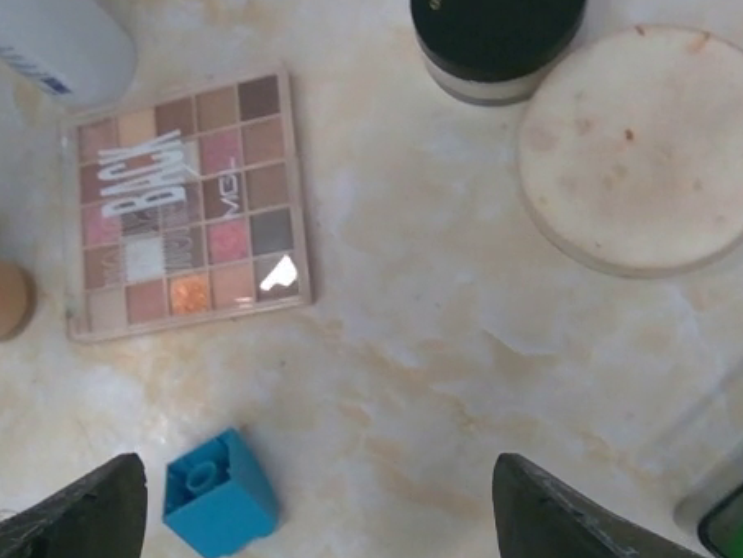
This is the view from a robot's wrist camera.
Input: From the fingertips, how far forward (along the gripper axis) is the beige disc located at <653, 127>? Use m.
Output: 0.139 m
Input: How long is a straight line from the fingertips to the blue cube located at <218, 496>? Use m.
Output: 0.110 m
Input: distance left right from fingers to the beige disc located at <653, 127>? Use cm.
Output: right 11.2 cm
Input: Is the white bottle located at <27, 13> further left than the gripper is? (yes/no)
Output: yes
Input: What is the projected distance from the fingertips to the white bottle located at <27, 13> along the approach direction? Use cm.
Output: 18.6 cm
